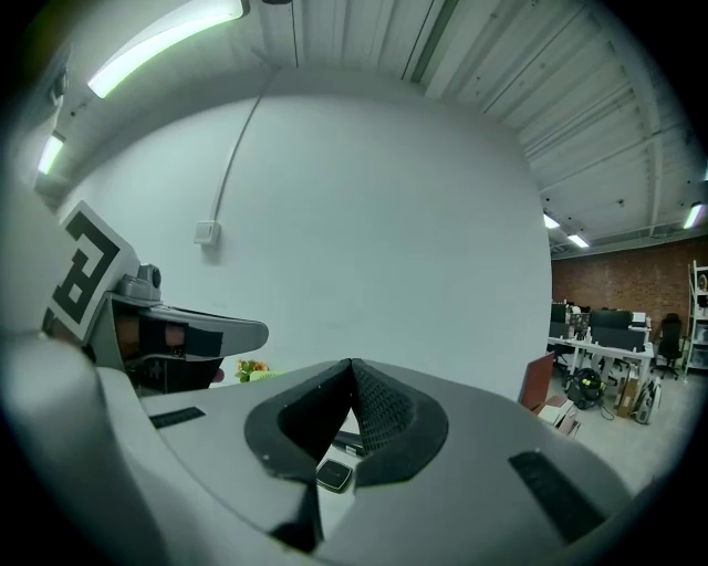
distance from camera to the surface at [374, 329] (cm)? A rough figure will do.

58 cm

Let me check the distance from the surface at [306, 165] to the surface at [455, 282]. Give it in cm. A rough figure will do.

78 cm

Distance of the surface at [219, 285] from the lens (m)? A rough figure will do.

0.53 m

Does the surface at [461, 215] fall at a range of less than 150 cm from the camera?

yes

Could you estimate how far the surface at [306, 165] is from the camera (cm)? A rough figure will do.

59 cm

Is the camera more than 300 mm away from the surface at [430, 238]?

yes

